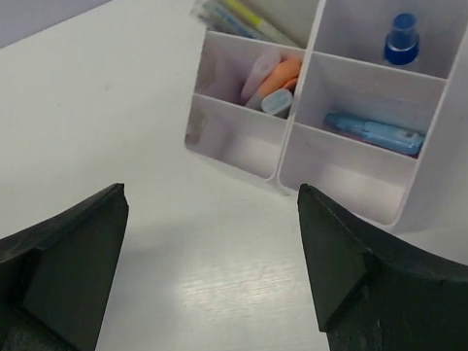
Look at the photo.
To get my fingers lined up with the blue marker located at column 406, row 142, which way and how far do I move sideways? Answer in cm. right by 15.7 centimeters
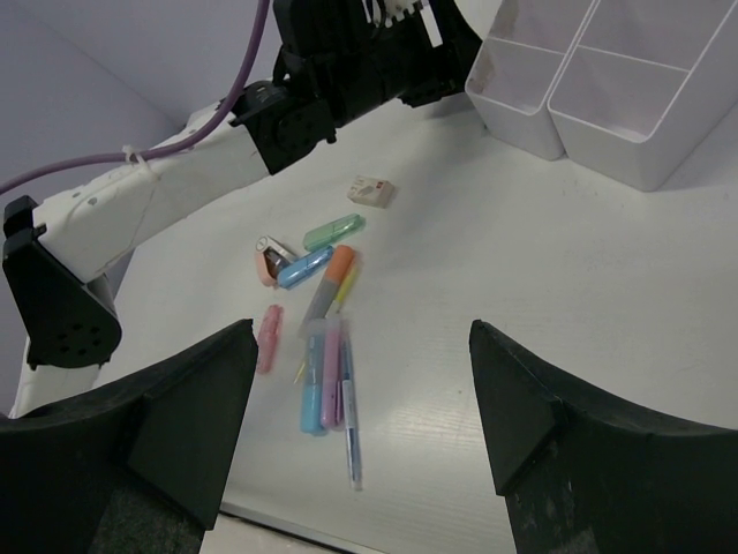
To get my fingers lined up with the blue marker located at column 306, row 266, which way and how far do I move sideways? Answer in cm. left by 8.5 centimeters
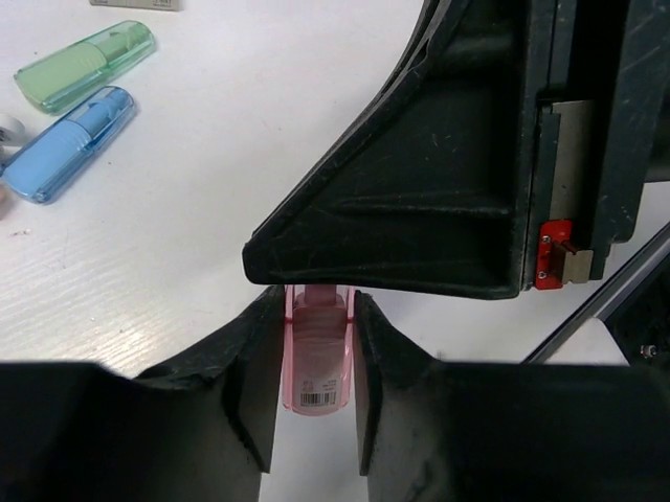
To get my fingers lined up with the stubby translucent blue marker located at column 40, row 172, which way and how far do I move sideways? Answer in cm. left by 15.2 centimeters
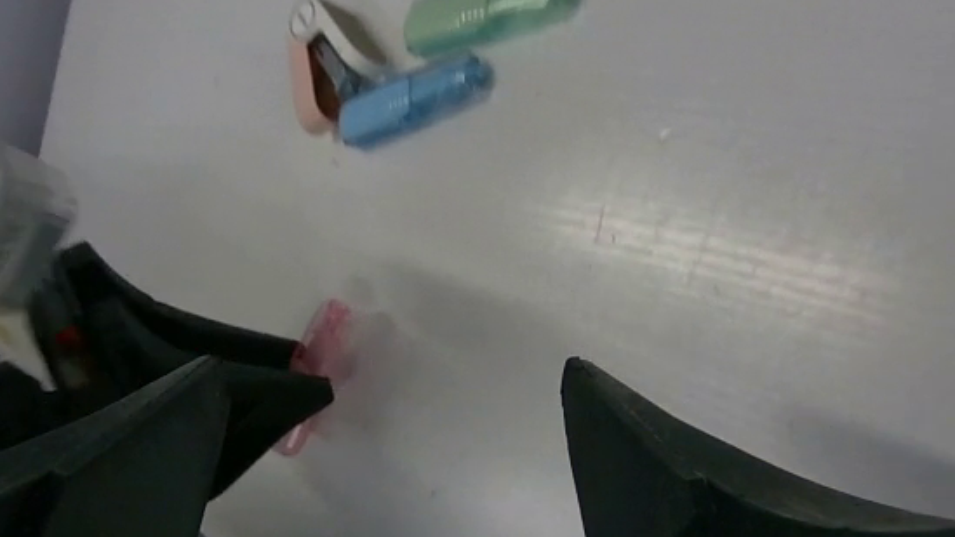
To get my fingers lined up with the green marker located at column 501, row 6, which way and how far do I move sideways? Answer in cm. right by 3.9 centimeters
